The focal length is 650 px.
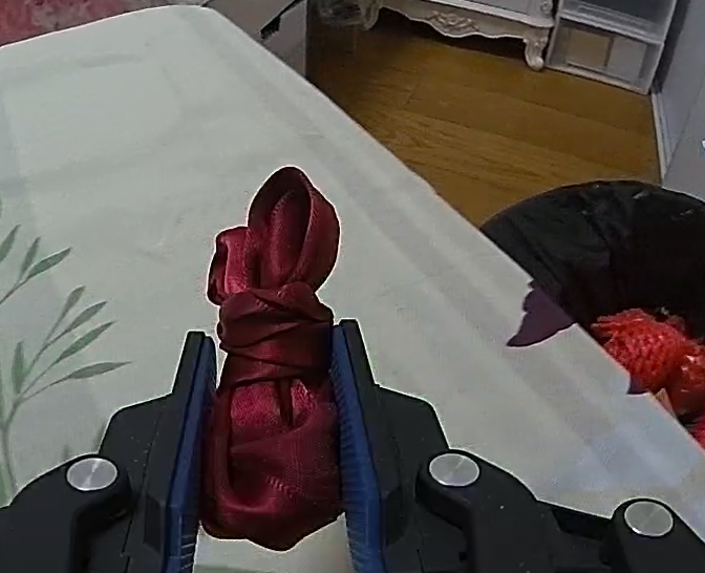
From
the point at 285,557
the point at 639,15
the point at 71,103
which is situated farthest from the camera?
the point at 639,15

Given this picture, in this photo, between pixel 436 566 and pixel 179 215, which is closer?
pixel 436 566

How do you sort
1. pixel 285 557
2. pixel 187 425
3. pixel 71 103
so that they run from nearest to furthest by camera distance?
pixel 187 425, pixel 285 557, pixel 71 103

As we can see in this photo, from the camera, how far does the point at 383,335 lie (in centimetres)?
21.5

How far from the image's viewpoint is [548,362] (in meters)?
0.211

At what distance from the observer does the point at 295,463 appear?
0.102m

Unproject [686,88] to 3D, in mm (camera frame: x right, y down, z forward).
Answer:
(790, -422, 1302)

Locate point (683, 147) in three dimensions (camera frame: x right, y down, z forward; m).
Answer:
(0.718, -0.269, 1.230)

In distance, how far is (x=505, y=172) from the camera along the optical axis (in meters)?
1.341

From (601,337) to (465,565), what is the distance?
35.9 cm

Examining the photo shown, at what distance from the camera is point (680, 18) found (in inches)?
58.10

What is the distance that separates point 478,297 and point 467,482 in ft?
0.497

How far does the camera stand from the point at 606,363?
0.212m

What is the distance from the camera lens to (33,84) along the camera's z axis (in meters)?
0.306

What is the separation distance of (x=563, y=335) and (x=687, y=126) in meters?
1.262

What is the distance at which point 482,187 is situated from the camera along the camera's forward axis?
129.8cm

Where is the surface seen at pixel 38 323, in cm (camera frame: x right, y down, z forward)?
(-10.8, 1.6, 20.5)

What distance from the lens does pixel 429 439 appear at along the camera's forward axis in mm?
94

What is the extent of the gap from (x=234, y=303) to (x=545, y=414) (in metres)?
0.123

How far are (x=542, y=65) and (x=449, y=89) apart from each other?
1.100 ft

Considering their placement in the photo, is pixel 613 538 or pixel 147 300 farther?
pixel 147 300

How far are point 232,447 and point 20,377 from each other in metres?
0.122
